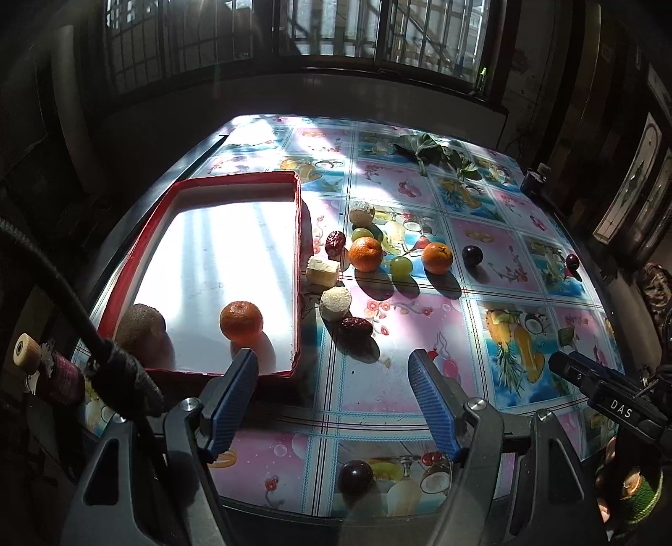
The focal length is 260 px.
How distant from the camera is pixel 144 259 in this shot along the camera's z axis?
0.260 metres

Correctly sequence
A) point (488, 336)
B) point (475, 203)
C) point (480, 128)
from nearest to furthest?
point (488, 336) → point (475, 203) → point (480, 128)

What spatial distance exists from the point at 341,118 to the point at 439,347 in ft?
2.005

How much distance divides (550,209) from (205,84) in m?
1.587

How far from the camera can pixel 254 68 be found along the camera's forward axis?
3.153 ft

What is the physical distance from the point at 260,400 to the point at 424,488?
14.8cm

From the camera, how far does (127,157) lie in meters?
1.172

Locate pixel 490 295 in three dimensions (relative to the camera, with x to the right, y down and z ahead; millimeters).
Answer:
(187, 13, 268)

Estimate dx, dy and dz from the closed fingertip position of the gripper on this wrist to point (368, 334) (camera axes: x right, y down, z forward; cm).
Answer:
(3.0, 0.8, 8.6)

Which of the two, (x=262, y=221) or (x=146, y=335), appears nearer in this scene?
(x=146, y=335)

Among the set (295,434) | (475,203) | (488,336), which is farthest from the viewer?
(475,203)

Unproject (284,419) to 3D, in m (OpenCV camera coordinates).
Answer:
(-0.037, 0.104, 0.177)

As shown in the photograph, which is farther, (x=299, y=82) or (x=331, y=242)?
(x=299, y=82)

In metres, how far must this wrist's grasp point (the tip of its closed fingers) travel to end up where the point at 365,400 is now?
0.088

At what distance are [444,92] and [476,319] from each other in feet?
4.410

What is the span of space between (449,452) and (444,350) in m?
0.173

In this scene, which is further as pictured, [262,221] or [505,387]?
[262,221]

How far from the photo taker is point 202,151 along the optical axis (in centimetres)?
46.0

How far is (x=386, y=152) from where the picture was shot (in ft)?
1.612

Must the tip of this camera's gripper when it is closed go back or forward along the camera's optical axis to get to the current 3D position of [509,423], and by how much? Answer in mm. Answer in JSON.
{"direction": "back", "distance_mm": 66}

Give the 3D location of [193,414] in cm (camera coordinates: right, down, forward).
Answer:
(-4.7, 4.4, 6.9)

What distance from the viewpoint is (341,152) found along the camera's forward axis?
18.44 inches

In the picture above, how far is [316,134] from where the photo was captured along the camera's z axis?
51.7 cm

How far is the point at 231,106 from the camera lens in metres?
1.071

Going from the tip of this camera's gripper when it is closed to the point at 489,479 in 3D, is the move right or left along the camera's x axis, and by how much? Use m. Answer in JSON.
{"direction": "right", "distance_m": 0.039}

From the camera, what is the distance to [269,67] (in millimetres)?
964

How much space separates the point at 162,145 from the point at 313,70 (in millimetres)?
1008
